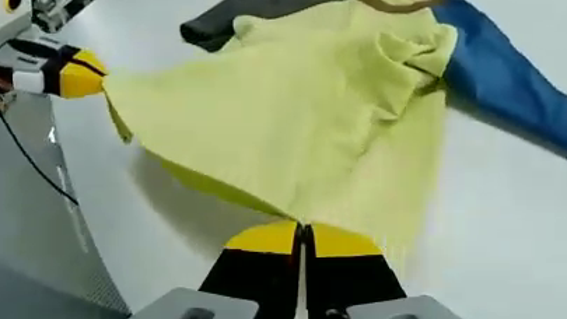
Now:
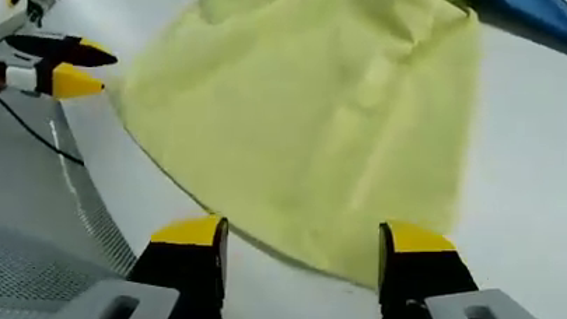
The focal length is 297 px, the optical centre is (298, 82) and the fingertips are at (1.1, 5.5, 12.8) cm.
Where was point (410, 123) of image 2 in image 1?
[373, 202]
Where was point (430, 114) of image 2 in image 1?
[392, 194]
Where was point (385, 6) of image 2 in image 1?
[365, 84]
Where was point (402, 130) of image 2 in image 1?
[365, 207]
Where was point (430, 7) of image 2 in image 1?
[407, 85]
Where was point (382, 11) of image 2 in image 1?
[362, 88]
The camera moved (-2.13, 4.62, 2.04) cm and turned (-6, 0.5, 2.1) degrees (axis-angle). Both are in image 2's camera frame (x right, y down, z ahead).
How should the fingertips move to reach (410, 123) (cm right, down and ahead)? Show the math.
Match in image 1: (373, 202)
Lens distortion: too large to triangulate
Depth by eye ~ 16.8 cm
Right of the camera ~ 6.8 cm
Down from the camera ~ 2.5 cm
Offset = (right, down, depth) - fingertips = (6.8, 2.5, 16.8) - (1.1, 5.5, 12.8) = (5.7, -3.0, 4.0) cm
Would closing now pinch that exact spot? no
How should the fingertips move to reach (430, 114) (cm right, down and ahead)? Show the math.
Match in image 1: (392, 194)
Lens distortion: too large to triangulate
Depth by eye ~ 16.8 cm
Right of the camera ~ 8.1 cm
Down from the camera ~ 1.9 cm
Offset = (right, down, depth) - fingertips = (8.1, 1.9, 16.8) - (1.1, 5.5, 12.8) = (7.0, -3.6, 4.0) cm
Would closing now pinch that exact spot? no
